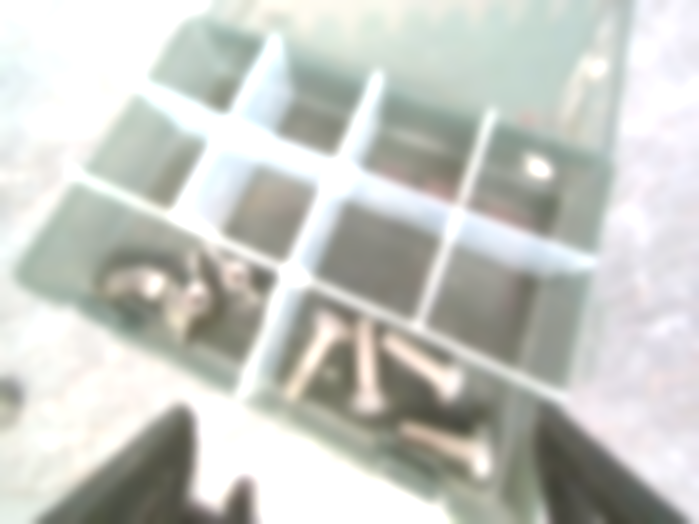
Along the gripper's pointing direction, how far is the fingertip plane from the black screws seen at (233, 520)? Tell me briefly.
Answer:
About 4.2 centimetres, forward only.
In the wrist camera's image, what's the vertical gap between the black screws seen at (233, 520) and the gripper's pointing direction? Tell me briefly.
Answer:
12.9 centimetres down in the tool frame.
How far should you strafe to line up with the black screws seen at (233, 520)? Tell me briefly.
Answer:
Maybe 6.9 centimetres left.
